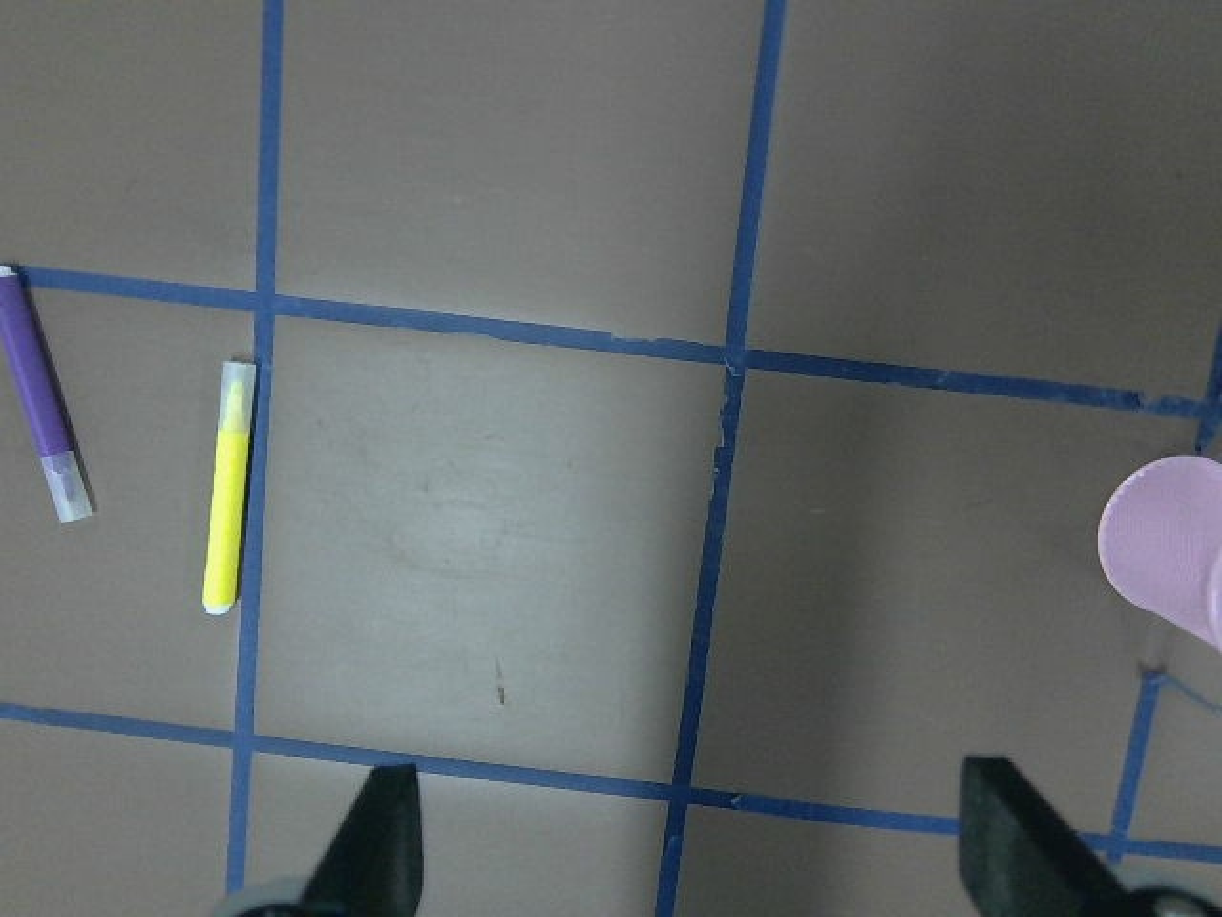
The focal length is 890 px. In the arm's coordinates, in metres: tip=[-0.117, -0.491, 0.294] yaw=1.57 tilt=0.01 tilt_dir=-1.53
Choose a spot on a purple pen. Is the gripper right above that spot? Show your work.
Purple pen: pixel (27, 362)
Spot straight below the gripper: (653, 505)
Offset right in the image ≈ -0.317 m
Offset up in the image ≈ 0.081 m
Image right, in the arm's axes = (cos(yaw), sin(yaw)) = (cos(1.57), sin(1.57)) = (0.001, 1.000)
Image up, in the arm's axes = (-sin(yaw), cos(yaw)) = (-1.000, 0.001)
Move = offset right × image right + offset up × image up = -0.317 × (0.001, 1.000) + 0.081 × (-1.000, 0.001) = (-0.081, -0.317) m
Goal = tip + move = (-0.117, -0.491) + (-0.081, -0.317) = (-0.198, -0.808) m
Length of the move = √((-0.081)² + (-0.317)²) = 0.327 m
Lined up (within 0.02 m)? 0.327 ≥ 0.02, so no
